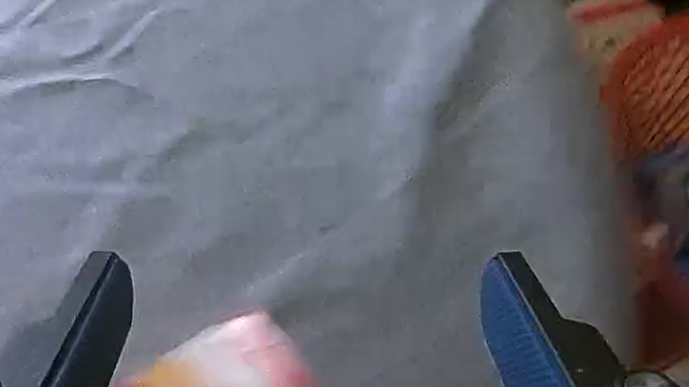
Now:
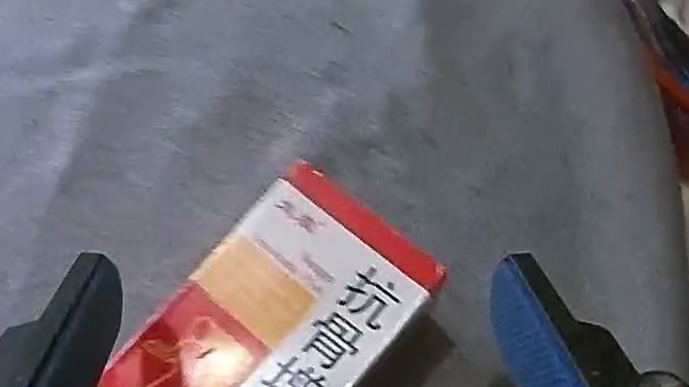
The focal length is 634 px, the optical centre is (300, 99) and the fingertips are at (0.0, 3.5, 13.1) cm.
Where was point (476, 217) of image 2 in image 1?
[409, 378]
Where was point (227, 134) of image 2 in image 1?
[213, 271]
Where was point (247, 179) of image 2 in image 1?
[219, 310]
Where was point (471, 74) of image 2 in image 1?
[442, 248]
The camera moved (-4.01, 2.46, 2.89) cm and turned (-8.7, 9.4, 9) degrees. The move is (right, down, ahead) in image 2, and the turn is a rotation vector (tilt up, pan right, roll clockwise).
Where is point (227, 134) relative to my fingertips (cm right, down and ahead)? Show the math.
Match in image 1: (213, 271)
Lens distortion: small
Corrected for the turn = (213, 271) rotated by (8.7, -9.4, -9) degrees = (129, 195)
Disparity in x = 129 - 227 = -98 px
Pixels from centre = 129 - 300 = -171 px
Depth = (focal length * move right - pixels from centre * move ahead) / disparity = (634 * (-4.01) - (-171) * 2.89) / (-98) = (-2542.34 - (-494.19)) / (-98) = -2048.15 / (-98) = 20.9 cm
Right of the camera = (x - centre x) * depth / focal length = (227 - 300) * 20.9 / 634 = -2.4 cm
Down from the camera = (y - centre y) * depth / focal length = (134 - 99) * 20.9 / 634 = 1.2 cm
Offset = (right, down, depth) - fingertips = (-2.4, 1.2, 20.9) - (0.0, 3.5, 13.1) = (-2.4, -2.3, 7.8) cm
Would closing now pinch that exact spot? no
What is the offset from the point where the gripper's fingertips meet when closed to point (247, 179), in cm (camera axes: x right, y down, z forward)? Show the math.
Match in image 1: (219, 310)
Lens distortion: small
Corrected for the turn = (219, 310) rotated by (8.7, -9.4, -9) degrees = (143, 230)
Disparity in x = 143 - 247 = -104 px
Pixels from centre = 143 - 300 = -157 px
Depth = (focal length * move right - pixels from centre * move ahead) / disparity = (634 * (-4.01) - (-157) * 2.89) / (-104) = (-2542.34 - (-453.73)) / (-104) = -2088.61 / (-104) = 20.1 cm
Right of the camera = (x - centre x) * depth / focal length = (247 - 300) * 20.1 / 634 = -1.7 cm
Down from the camera = (y - centre y) * depth / focal length = (179 - 99) * 20.1 / 634 = 2.5 cm
Offset = (right, down, depth) - fingertips = (-1.7, 2.5, 20.1) - (0.0, 3.5, 13.1) = (-1.7, -1.0, 7.0) cm
Would closing now pinch that exact spot? no
